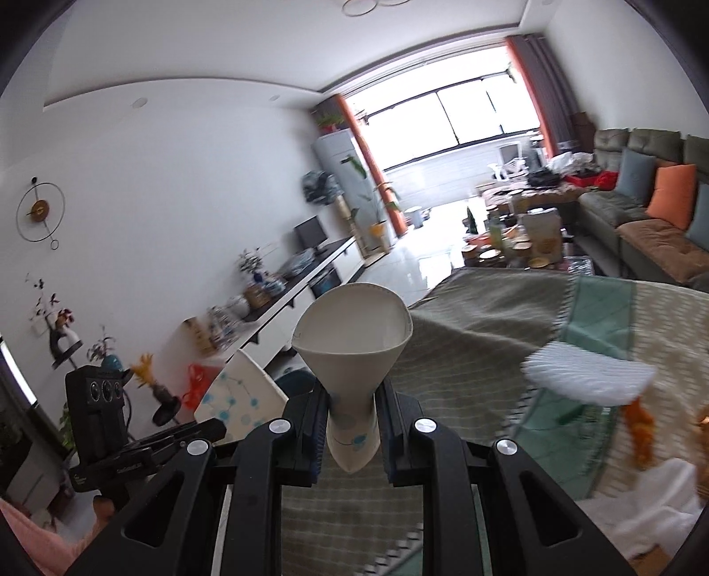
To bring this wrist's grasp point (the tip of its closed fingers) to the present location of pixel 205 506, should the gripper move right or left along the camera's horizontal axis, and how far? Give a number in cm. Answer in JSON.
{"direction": "left", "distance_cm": 4.1}

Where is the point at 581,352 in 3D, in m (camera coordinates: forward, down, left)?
(0.163, 0.039, -0.192)

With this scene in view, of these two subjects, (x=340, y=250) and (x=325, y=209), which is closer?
(x=340, y=250)

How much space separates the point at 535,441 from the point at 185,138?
2515 mm

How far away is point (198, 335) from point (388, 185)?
109.61 inches

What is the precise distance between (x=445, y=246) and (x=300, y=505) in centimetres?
277.8

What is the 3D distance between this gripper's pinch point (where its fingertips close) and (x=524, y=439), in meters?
0.141

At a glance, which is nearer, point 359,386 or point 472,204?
point 359,386

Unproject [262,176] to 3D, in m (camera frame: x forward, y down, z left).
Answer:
(2.297, -1.228, 0.832)

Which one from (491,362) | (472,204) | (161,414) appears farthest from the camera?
(472,204)

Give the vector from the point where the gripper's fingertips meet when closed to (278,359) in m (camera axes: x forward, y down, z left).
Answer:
(1.749, 0.353, 0.511)

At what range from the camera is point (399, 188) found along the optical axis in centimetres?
428.1

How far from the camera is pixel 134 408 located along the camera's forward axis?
111.1 cm

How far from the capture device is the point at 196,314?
5.316 feet

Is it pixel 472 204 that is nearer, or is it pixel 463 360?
pixel 463 360

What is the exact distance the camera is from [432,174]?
13.038 ft

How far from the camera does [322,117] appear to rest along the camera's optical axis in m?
3.016

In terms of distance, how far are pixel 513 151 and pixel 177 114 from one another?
391.2 cm

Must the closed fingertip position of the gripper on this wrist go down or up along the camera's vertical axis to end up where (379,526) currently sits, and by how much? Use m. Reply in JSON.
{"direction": "down", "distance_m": 0.119}

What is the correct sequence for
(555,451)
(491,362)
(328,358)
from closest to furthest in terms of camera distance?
1. (328,358)
2. (555,451)
3. (491,362)

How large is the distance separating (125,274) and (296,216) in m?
1.764

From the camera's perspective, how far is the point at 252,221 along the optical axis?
214.6 cm

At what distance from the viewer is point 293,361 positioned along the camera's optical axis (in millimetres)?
1803

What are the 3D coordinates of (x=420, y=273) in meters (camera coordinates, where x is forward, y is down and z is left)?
(2.314, -0.274, -0.614)

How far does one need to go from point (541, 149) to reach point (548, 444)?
13.757 ft

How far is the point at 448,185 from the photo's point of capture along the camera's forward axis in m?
3.926

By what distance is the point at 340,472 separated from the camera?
0.656 feet
